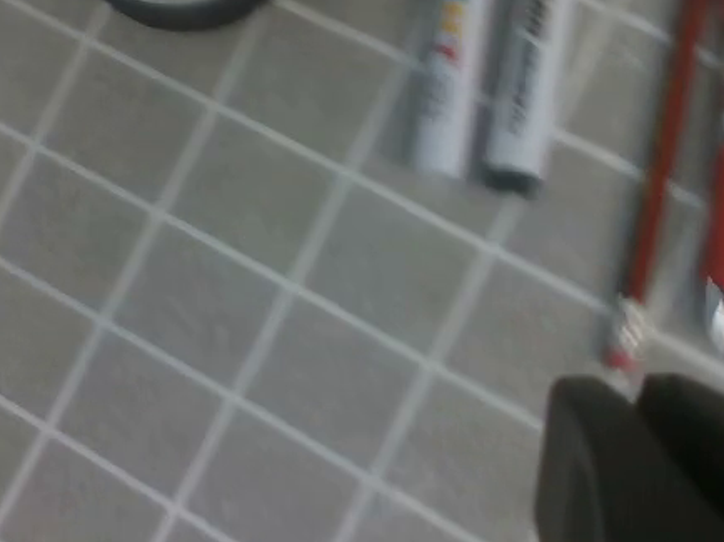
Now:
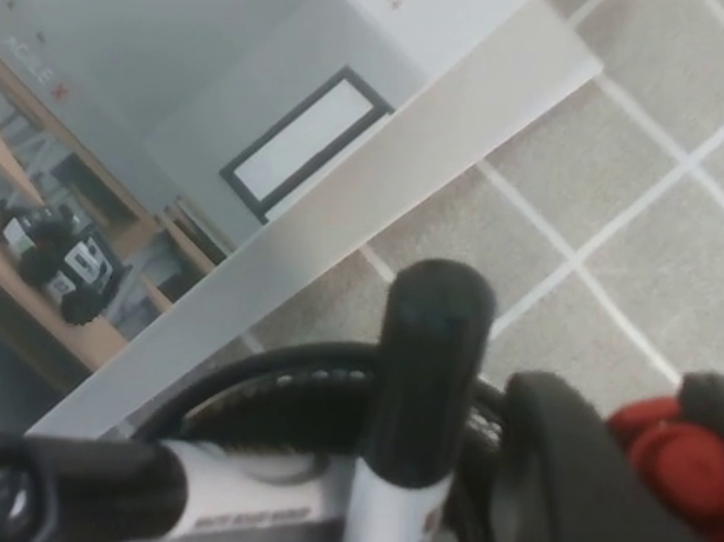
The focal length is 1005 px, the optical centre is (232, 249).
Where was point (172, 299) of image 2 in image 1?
out of view
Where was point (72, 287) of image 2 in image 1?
out of view
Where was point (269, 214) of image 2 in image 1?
out of view
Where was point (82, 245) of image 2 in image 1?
out of view
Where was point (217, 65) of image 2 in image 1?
out of view
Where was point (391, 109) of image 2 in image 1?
out of view
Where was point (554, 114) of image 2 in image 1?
out of view
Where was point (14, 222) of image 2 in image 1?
out of view
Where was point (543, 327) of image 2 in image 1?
out of view
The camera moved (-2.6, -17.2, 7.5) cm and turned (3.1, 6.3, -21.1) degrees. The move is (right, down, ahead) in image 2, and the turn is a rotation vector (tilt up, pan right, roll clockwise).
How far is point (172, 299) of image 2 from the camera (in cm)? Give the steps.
Same point in image 1: out of view, so can't triangulate
Estimated depth: about 25.1 cm
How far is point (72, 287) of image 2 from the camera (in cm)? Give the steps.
Same point in image 1: out of view, so can't triangulate
Estimated depth: about 25.2 cm
